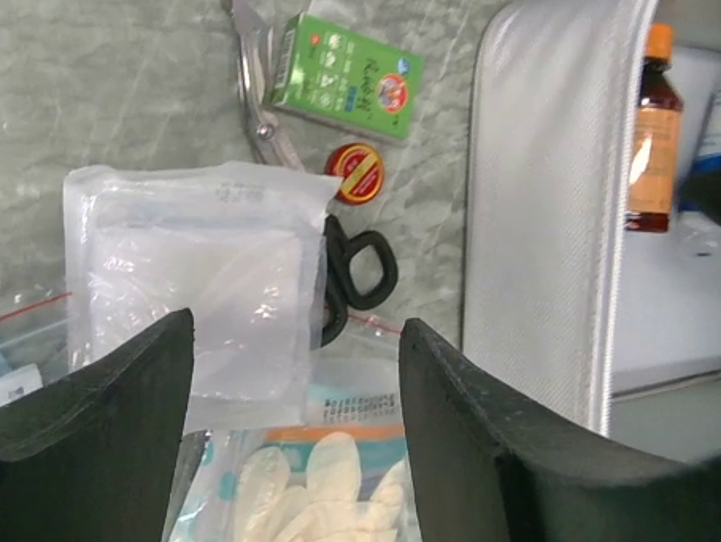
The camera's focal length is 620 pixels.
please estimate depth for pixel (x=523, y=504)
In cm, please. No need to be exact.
6 cm

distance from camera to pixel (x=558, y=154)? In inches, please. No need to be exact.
10 in

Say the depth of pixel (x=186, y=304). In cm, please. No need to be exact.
22 cm

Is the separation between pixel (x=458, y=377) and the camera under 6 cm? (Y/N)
N

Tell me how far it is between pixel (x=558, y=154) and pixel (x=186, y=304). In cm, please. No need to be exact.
16 cm

